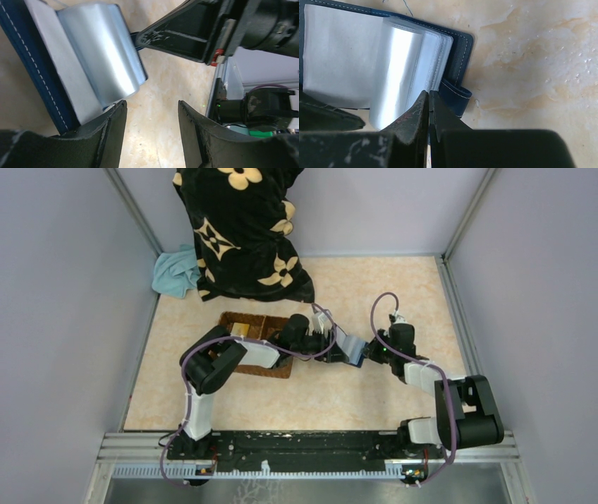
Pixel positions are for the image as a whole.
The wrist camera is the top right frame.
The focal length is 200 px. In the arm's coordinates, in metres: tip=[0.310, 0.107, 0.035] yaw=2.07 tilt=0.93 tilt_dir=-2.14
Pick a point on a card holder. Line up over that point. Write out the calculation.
Card holder: pixel (339, 53)
Going straight down, the gripper lands at: (445, 88)
Offset right in the image ≈ -0.084 m
Offset up in the image ≈ 0.029 m
Image right, in the arm's axes = (cos(yaw), sin(yaw)) = (cos(2.07), sin(2.07)) = (-0.479, 0.878)
Image up, in the arm's axes = (-sin(yaw), cos(yaw)) = (-0.878, -0.479)
Move = offset right × image right + offset up × image up = -0.084 × (-0.479, 0.878) + 0.029 × (-0.878, -0.479) = (0.015, -0.088) m
New position = tip + move = (0.310, 0.107) + (0.015, -0.088) = (0.325, 0.019) m
Length of the move = √(0.015² + (-0.088)²) = 0.089 m
Already lined up (within 0.02 m)? 0.089 ≥ 0.02, so no
